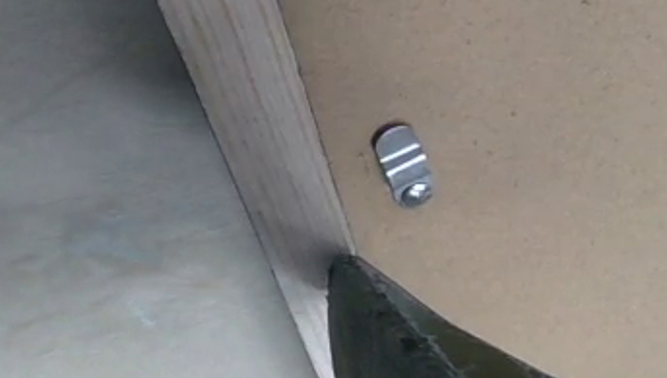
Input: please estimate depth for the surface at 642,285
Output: 21.0 centimeters
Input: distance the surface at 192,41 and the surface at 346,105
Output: 3.5 centimeters
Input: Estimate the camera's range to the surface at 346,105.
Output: 14.7 centimeters
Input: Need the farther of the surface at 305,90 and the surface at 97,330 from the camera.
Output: the surface at 97,330
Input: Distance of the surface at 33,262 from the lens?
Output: 15.8 centimeters
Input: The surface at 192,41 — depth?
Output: 12.1 centimeters
